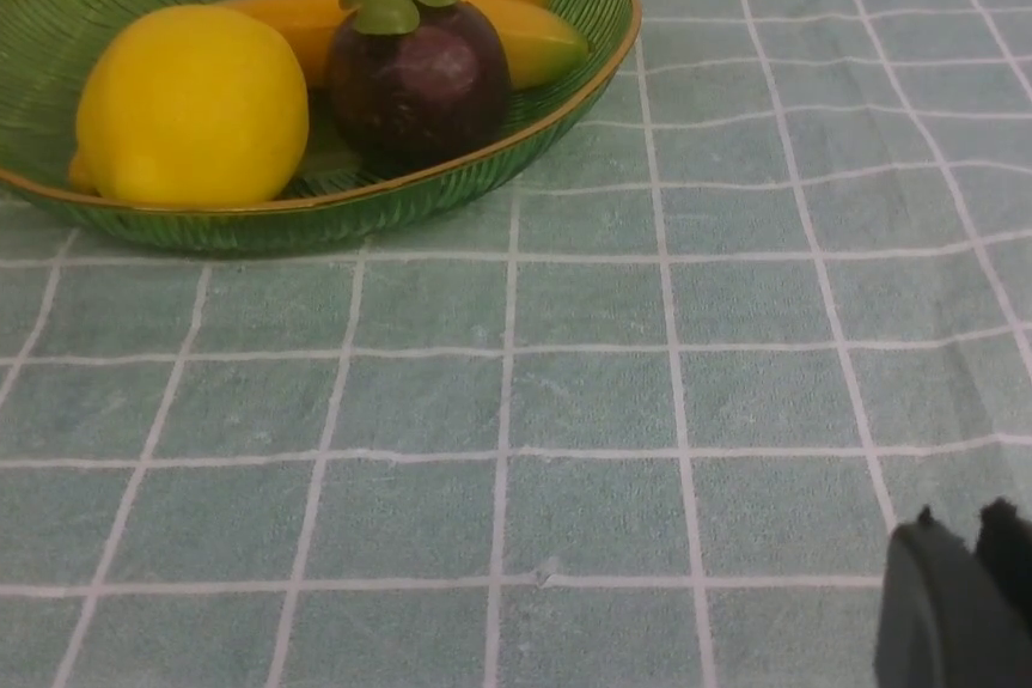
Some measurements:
Q: please estimate depth for the mangosteen at (x=419, y=80)
Use metres. Just the number.
A: 0.339
Q: How wide is the lemon at (x=190, y=110), so I know how far to open the claw? Use metres. Just the number.
A: 0.067
Q: the depth at the lemon at (x=190, y=110)? Use metres. Just the number.
A: 0.320
Q: Checking: how far is the mangosteen at (x=419, y=80) from the lemon at (x=190, y=110)? Use metres. Just the number.
A: 0.069
